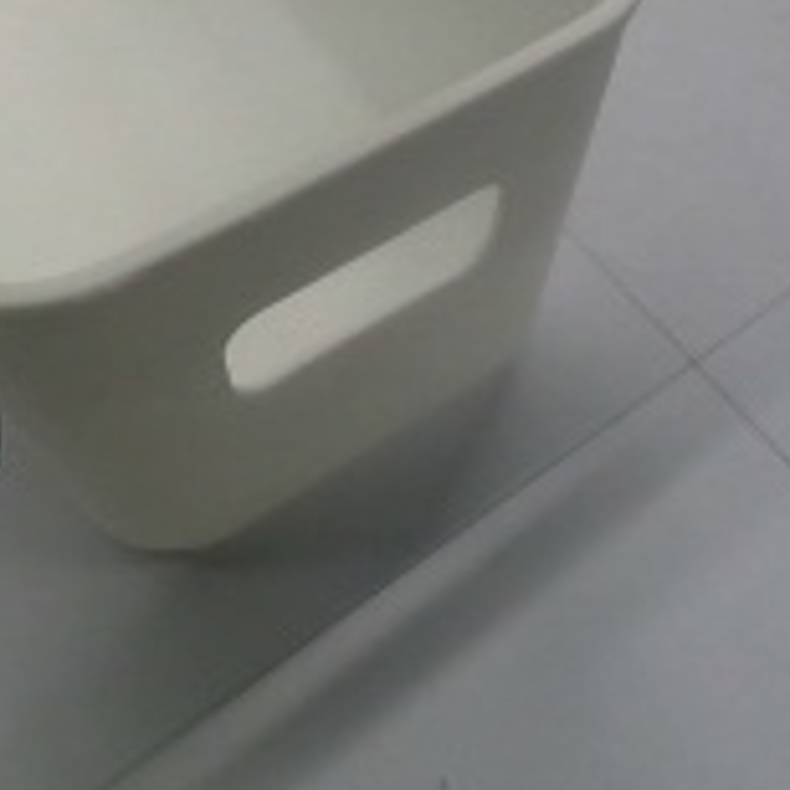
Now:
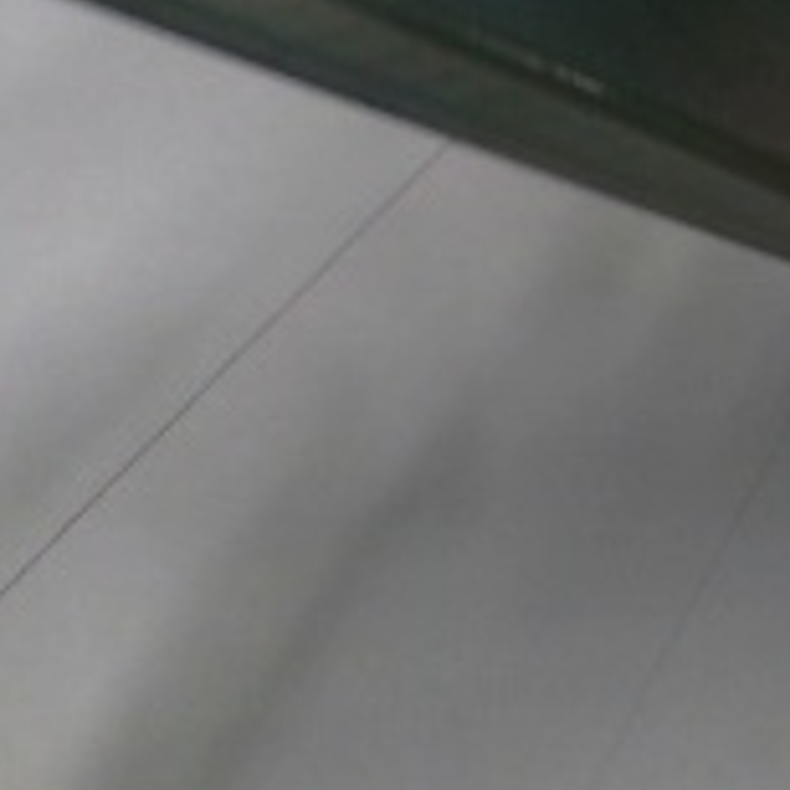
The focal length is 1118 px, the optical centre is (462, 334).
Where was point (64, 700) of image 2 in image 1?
out of view
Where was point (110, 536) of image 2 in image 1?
out of view
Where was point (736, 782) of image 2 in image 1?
out of view
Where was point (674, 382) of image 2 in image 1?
out of view
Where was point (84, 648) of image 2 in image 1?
out of view
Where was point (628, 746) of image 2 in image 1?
out of view
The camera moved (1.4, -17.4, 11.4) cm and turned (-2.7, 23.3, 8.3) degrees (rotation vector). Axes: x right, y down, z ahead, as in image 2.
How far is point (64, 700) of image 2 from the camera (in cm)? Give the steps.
Same point in image 1: out of view, so can't triangulate
Depth ≈ 16.3 cm
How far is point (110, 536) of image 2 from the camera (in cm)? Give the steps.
Same point in image 1: out of view, so can't triangulate
Depth ≈ 17.7 cm
